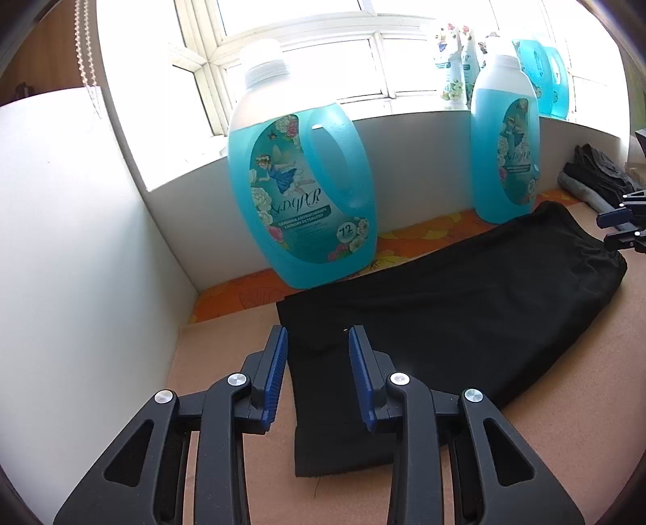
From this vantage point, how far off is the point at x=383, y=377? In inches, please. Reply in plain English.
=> 3.2 inches from the camera.
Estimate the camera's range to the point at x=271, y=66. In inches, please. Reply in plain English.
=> It's 7.5 inches away.
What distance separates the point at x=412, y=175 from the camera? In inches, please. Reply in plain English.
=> 13.4 inches, roughly.
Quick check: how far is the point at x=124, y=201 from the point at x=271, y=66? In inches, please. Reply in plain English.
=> Looks like 9.7 inches.
